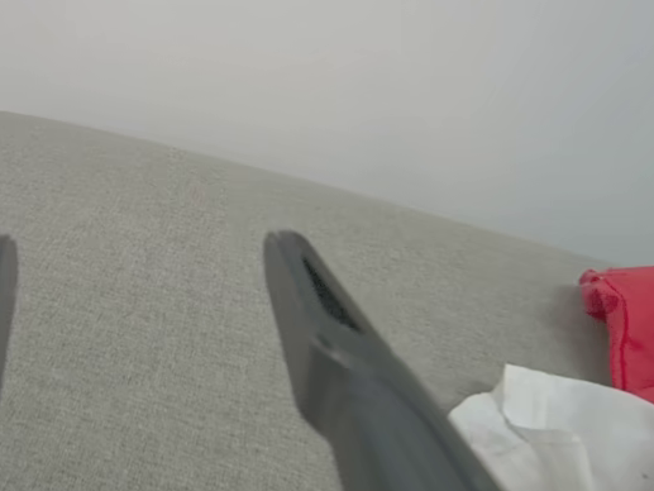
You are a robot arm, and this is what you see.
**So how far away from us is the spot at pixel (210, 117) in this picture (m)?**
0.684 metres.

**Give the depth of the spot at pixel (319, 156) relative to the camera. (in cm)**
71.1 centimetres.

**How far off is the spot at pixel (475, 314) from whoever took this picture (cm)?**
40.9 centimetres.

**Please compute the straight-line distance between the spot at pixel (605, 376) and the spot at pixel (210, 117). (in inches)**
17.8 inches.

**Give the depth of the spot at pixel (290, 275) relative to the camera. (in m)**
0.095 metres.

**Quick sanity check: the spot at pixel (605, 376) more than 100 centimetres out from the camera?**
No.

